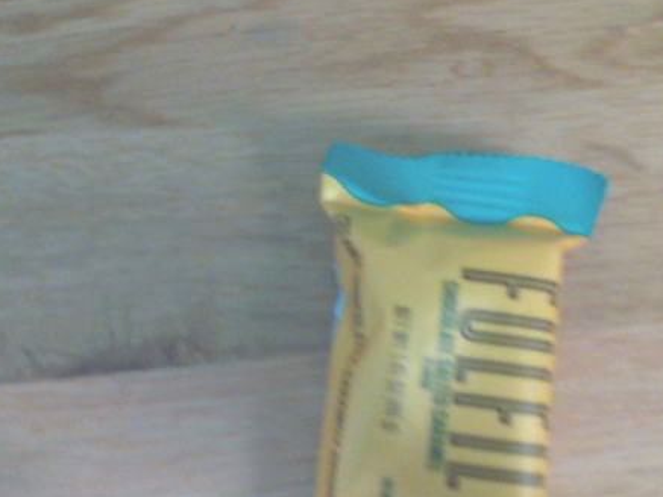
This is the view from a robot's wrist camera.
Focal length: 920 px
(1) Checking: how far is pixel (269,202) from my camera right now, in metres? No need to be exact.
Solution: 0.23 metres
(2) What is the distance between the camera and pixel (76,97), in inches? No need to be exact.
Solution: 9 inches
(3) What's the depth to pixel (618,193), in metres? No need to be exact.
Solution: 0.23 metres
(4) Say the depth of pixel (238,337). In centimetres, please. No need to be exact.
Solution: 22 centimetres
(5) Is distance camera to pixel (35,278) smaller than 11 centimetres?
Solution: no
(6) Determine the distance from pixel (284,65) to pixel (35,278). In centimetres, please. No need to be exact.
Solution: 8 centimetres
